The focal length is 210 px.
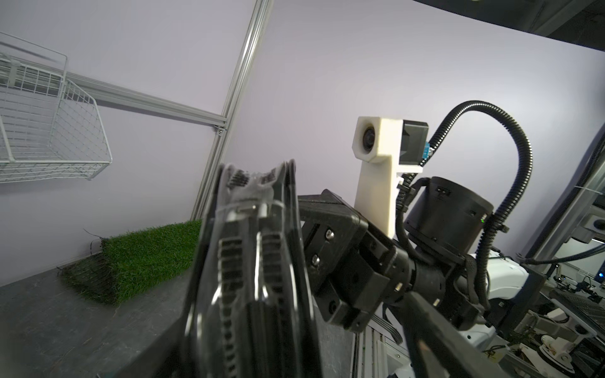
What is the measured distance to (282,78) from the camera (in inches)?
29.37

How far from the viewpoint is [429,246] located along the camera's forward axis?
18.5 cm

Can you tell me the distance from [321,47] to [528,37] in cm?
55.9

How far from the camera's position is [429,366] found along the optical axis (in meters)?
0.066

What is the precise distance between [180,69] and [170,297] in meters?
0.555

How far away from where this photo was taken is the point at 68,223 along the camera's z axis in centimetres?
48.5

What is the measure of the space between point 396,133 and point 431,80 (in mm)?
639

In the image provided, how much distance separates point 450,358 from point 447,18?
823 mm

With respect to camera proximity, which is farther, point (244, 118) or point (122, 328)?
point (244, 118)

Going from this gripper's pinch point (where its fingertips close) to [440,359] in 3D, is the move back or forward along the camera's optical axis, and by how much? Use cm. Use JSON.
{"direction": "back", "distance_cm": 3.4}

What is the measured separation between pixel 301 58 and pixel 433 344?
80.0 cm

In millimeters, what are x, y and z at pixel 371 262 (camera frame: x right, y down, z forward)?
(41, 44, 132)

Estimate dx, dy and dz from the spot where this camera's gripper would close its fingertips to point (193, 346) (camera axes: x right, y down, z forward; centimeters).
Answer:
(-3.1, -0.9, -3.7)

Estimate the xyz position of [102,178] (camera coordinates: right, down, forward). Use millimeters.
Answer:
(-491, -18, 514)

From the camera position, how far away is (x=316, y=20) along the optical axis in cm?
69.9

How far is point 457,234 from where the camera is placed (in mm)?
178

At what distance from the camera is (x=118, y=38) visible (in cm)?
42.8

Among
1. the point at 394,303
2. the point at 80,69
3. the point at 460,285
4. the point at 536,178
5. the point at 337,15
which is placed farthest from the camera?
the point at 337,15

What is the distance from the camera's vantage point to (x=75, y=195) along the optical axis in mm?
478

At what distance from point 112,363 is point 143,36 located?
1.996 feet

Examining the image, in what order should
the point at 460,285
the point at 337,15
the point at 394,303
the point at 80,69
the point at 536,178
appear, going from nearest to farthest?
the point at 394,303 < the point at 460,285 < the point at 80,69 < the point at 536,178 < the point at 337,15

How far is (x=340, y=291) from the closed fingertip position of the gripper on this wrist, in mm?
45

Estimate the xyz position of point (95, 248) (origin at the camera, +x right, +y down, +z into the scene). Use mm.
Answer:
(-551, 153, 558)

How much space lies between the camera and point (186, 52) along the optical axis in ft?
1.852

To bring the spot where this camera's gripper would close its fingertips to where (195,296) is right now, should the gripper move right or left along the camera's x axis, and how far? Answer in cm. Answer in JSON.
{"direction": "left", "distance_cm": 3.2}

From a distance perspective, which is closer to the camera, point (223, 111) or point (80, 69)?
point (80, 69)
